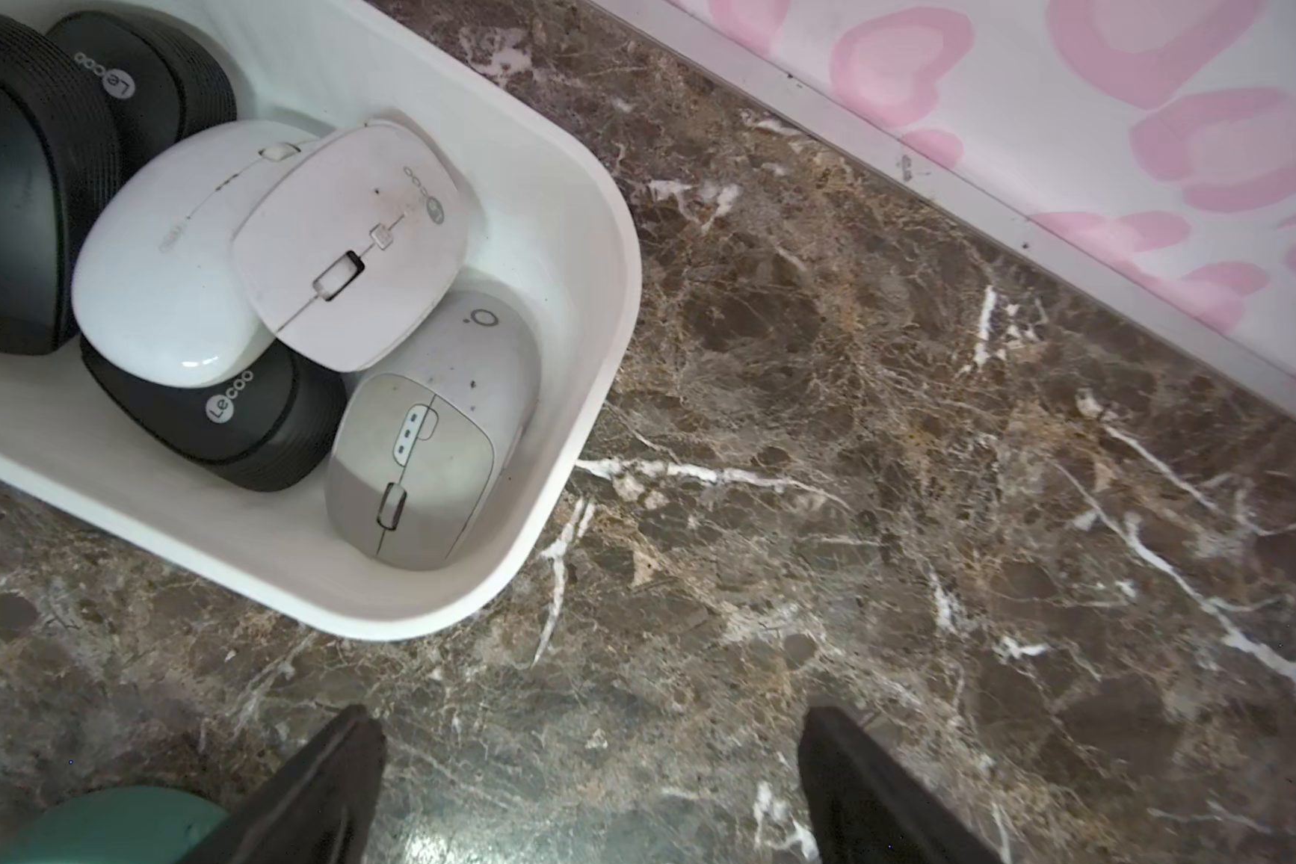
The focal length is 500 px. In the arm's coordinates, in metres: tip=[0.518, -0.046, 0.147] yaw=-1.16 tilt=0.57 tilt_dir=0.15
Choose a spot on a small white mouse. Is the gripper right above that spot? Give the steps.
Small white mouse: pixel (167, 315)
Where the gripper would land: (543, 592)
Offset right in the image ≈ -0.123 m
Offset up in the image ≈ 0.095 m
Image right, in the arm's axes = (cos(yaw), sin(yaw)) = (cos(-1.16), sin(-1.16)) = (0.399, -0.917)
Image up, in the arm's axes = (-sin(yaw), cos(yaw)) = (0.917, 0.399)
Move = offset right * image right + offset up * image up = -0.123 * (0.399, -0.917) + 0.095 * (0.917, 0.399) = (0.038, 0.151) m
Goal = tip + move = (0.518, -0.046) + (0.038, 0.151) = (0.556, 0.105) m
Distance to move = sqrt(0.038^2 + 0.151^2) = 0.156 m
Lined up (within 0.02 m)? 0.156 >= 0.02, so no
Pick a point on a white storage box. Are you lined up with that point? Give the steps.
White storage box: pixel (326, 63)
Where the gripper would land: (543, 592)
Offset right in the image ≈ -0.083 m
Offset up in the image ≈ 0.190 m
Image right, in the arm's axes = (cos(yaw), sin(yaw)) = (cos(-1.16), sin(-1.16)) = (0.399, -0.917)
Image up, in the arm's axes = (-sin(yaw), cos(yaw)) = (0.917, 0.399)
Move = offset right * image right + offset up * image up = -0.083 * (0.399, -0.917) + 0.190 * (0.917, 0.399) = (0.141, 0.152) m
Goal = tip + move = (0.518, -0.046) + (0.141, 0.152) = (0.659, 0.106) m
Distance to move = sqrt(0.141^2 + 0.152^2) = 0.207 m
Lined up (within 0.02 m)? 0.207 >= 0.02, so no
